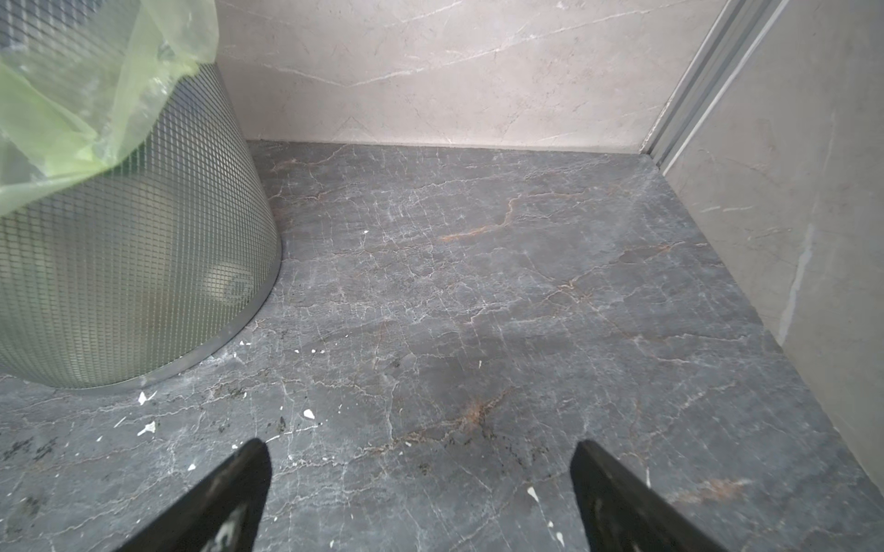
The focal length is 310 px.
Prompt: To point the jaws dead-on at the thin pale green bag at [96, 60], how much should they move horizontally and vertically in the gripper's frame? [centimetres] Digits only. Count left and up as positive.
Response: 12.0, 10.3

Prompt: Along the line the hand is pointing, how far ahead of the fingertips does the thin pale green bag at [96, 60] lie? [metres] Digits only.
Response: 0.078

